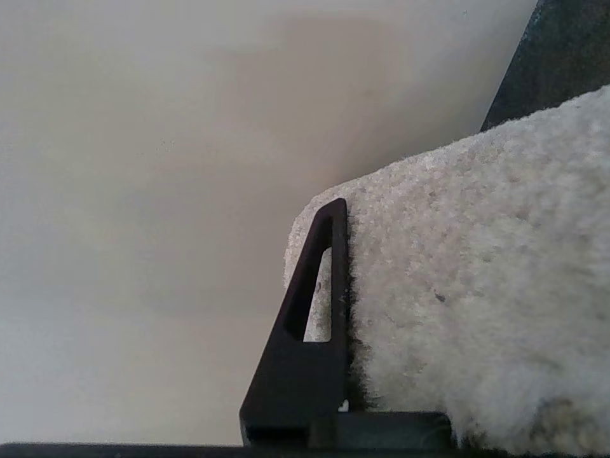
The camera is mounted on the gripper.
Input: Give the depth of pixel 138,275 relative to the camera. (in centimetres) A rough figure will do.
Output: 21 centimetres
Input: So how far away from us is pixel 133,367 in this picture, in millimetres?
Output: 277 millimetres
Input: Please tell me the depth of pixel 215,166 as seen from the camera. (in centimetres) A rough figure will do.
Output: 17 centimetres
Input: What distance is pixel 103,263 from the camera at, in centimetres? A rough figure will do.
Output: 20 centimetres
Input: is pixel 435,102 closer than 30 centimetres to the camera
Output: yes
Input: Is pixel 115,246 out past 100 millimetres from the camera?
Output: yes
